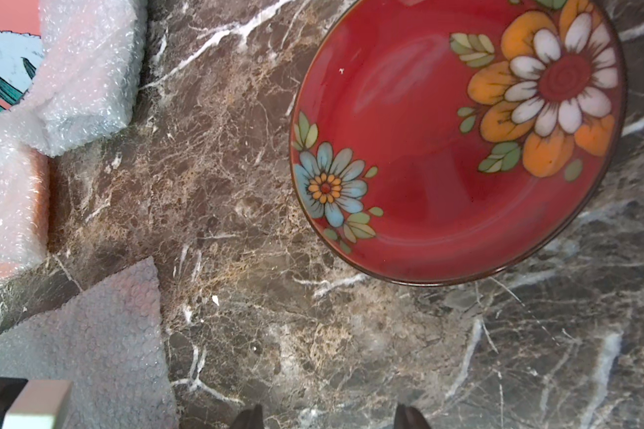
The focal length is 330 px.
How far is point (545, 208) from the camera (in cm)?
14.8
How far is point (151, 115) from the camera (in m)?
0.300
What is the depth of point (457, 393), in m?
0.170
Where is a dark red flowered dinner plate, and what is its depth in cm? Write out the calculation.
Location: (457, 115)
Opposite edges: (354, 6), (560, 230)
Size in the image = √((560 - 354)² + (230 - 6)²) = 304 px
True size ≈ 15.9 cm
Depth = focal length × true size / size in the image = 330 × 15.9 / 304 = 17.3 cm
